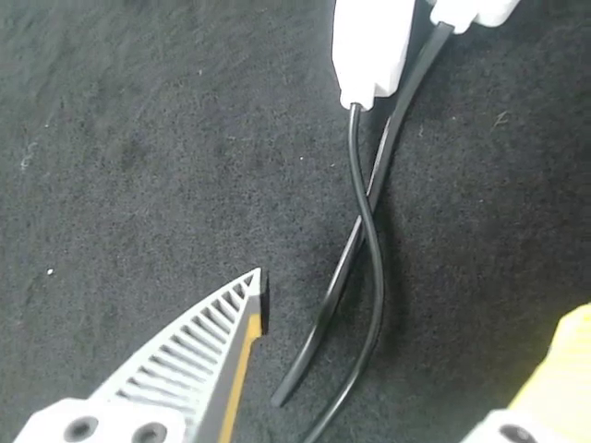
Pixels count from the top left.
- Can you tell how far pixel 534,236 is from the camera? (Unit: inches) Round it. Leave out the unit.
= 5
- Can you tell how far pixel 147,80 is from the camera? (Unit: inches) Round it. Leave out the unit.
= 7
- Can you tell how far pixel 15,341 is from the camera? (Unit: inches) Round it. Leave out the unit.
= 7
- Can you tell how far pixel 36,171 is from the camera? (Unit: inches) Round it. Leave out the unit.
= 7
